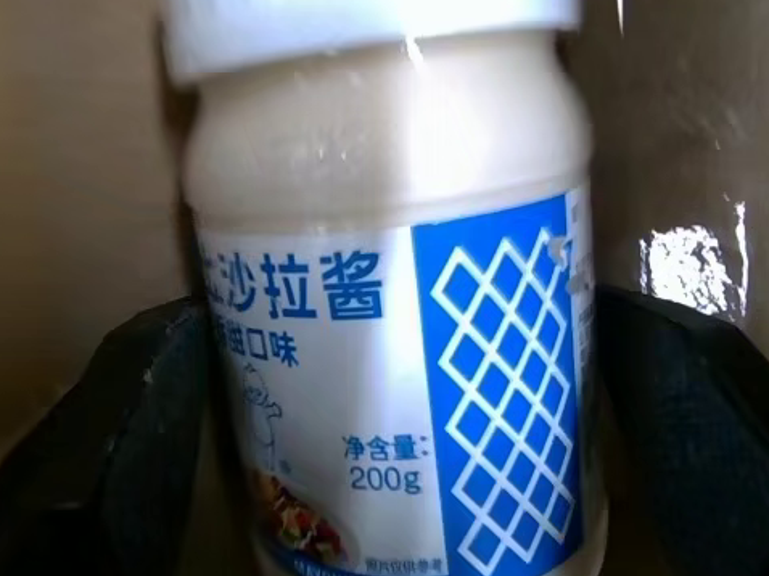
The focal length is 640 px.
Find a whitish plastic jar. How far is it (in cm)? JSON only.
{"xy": [386, 184], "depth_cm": 6.8}
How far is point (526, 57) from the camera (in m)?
0.074
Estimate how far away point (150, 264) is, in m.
0.097
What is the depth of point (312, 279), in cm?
7.2
